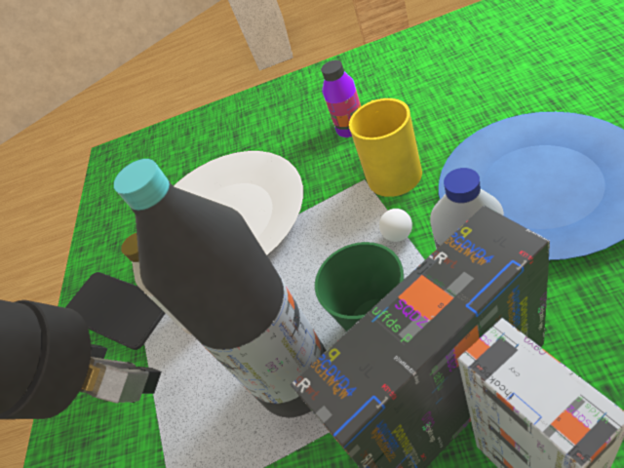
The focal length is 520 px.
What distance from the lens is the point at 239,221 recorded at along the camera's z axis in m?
0.380

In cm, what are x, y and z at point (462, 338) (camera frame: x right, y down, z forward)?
(10.6, 7.4, 36.6)

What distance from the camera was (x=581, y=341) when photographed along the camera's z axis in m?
0.488

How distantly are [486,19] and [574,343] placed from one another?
1.925ft

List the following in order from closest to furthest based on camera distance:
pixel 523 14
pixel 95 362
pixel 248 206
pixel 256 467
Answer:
pixel 95 362 < pixel 256 467 < pixel 248 206 < pixel 523 14

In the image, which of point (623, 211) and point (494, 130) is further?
point (494, 130)

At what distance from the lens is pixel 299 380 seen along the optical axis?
368 millimetres

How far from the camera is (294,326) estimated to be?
45.0 cm

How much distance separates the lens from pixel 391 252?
509 mm

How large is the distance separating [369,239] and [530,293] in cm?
26.0

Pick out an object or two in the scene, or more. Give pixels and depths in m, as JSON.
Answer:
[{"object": "plate", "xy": [552, 176], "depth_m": 0.612}, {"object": "bottle", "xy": [220, 286], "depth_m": 0.360}, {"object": "mug", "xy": [388, 152], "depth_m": 0.617}]

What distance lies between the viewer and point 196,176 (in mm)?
800

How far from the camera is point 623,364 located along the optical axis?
465 mm

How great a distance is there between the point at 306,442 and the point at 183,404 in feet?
0.507

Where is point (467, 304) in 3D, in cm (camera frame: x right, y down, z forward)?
(10.9, 5.0, 36.5)

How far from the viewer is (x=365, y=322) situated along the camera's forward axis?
381 mm

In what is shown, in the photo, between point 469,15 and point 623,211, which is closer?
point 623,211

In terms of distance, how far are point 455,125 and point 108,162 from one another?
0.609 meters
